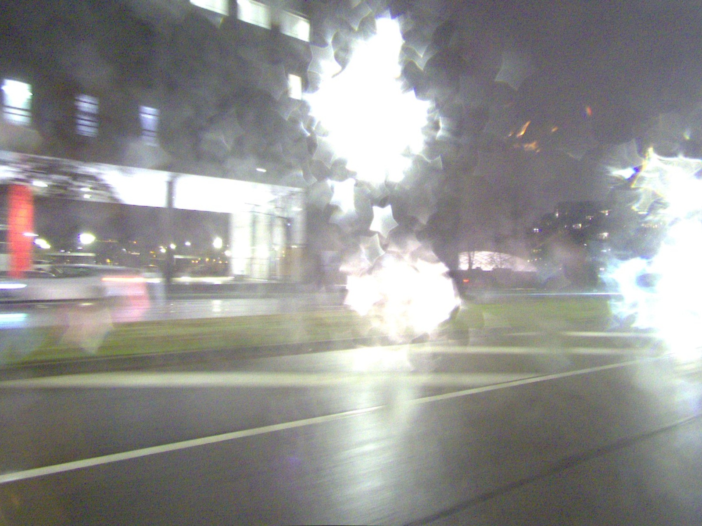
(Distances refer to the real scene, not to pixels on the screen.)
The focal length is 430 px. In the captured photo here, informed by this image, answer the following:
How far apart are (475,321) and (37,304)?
1445cm

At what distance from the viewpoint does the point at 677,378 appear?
625 cm

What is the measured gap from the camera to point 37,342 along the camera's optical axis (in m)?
6.37

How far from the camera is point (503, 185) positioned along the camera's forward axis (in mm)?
35363

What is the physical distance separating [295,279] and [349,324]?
1.51 meters

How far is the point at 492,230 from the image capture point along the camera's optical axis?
3502 centimetres

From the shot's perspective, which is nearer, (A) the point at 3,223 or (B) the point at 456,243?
(A) the point at 3,223

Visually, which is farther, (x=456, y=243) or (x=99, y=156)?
(x=456, y=243)

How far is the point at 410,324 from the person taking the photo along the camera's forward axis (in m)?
9.25

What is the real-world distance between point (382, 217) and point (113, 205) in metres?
16.6

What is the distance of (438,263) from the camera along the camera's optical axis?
130ft

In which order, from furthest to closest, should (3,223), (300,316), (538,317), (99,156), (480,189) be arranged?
(3,223)
(480,189)
(99,156)
(538,317)
(300,316)

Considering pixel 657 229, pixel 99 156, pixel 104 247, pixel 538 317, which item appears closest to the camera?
pixel 538 317

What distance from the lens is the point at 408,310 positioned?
1226 centimetres

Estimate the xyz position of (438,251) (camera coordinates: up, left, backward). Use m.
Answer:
(0.96, -7.99, -39.80)

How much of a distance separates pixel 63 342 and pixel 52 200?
17.1 meters

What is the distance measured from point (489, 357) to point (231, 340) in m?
4.31

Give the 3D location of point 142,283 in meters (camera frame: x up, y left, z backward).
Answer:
(-0.78, 8.05, -16.40)

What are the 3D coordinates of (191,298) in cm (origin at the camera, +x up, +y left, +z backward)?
(-161, 741, -1987)

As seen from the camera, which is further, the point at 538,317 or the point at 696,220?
the point at 696,220

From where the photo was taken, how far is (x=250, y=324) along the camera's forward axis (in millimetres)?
8920

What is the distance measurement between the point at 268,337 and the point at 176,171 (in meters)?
23.6

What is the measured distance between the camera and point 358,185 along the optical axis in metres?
28.8
